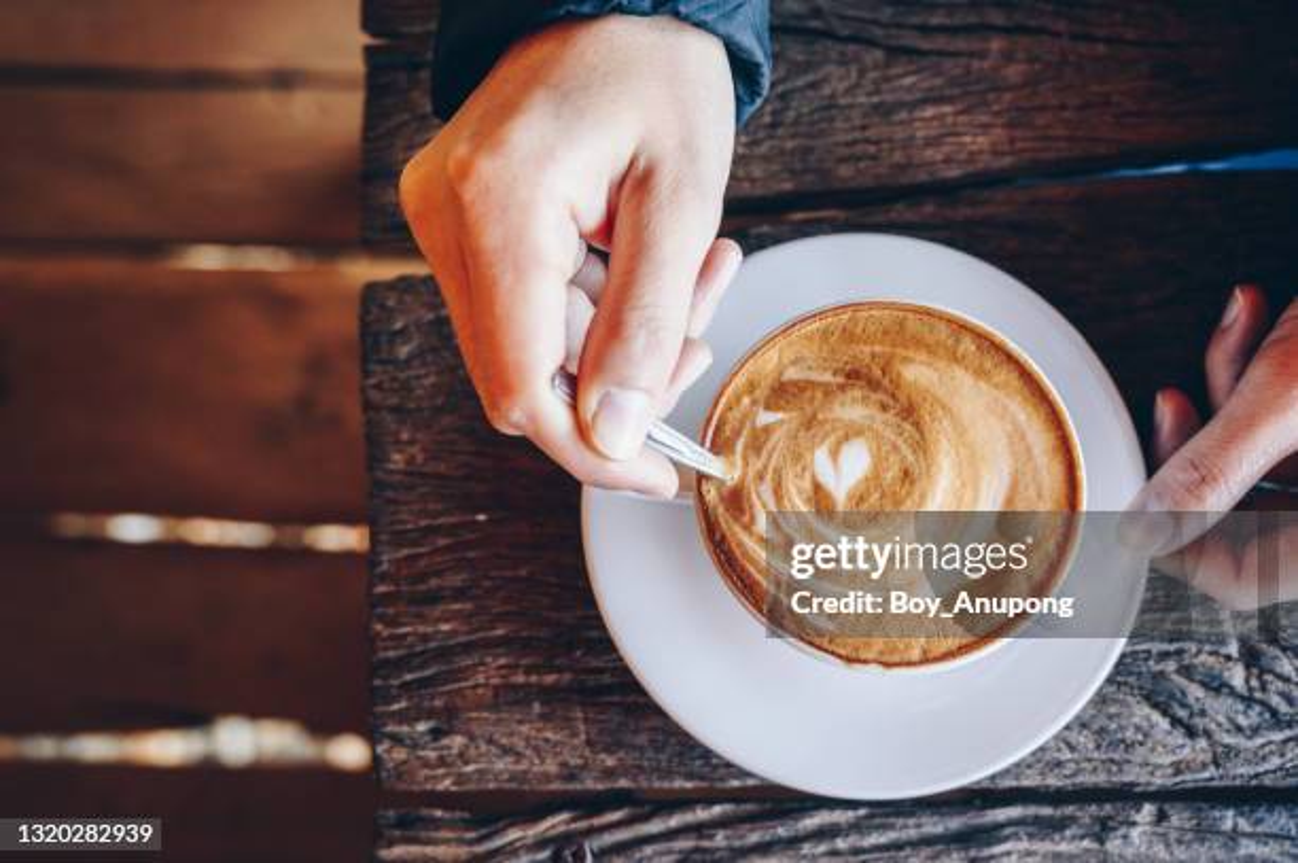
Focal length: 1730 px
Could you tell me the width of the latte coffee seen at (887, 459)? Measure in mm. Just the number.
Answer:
99
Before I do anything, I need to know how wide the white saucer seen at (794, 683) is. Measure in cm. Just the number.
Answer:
14.9
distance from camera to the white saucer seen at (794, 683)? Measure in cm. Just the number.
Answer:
46.1
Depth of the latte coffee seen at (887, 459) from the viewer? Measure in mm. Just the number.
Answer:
460
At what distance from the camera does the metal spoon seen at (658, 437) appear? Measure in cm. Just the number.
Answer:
43.8
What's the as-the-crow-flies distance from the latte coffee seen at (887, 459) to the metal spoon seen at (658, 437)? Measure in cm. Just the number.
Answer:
6.5
